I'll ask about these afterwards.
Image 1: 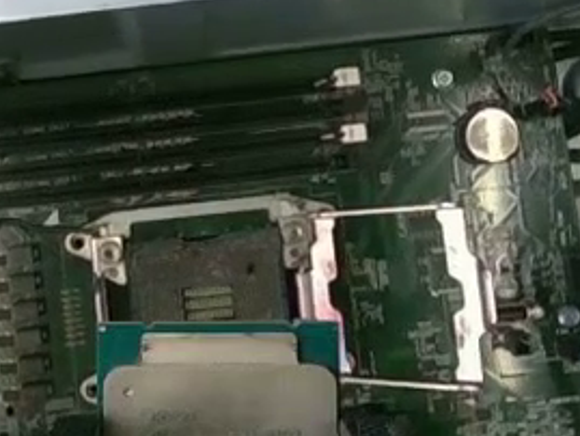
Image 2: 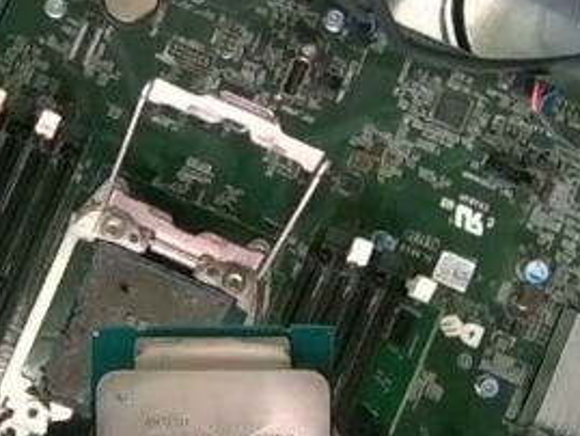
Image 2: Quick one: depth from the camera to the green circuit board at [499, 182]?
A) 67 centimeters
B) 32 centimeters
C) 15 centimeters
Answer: B
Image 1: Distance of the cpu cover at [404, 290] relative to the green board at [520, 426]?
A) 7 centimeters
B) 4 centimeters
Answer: A
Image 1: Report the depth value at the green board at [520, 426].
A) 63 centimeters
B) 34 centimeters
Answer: B
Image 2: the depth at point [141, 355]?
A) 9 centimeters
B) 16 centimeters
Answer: B
